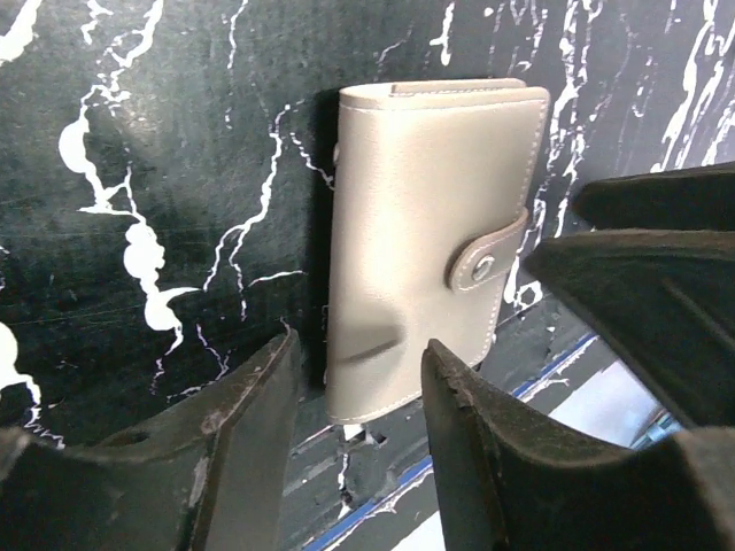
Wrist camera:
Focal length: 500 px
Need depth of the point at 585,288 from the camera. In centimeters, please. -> 13.5 centimeters
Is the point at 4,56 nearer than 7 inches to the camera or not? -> yes
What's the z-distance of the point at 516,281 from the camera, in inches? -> 9.4 inches
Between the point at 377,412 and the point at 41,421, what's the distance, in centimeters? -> 9.9 centimeters
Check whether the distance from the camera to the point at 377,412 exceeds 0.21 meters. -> no
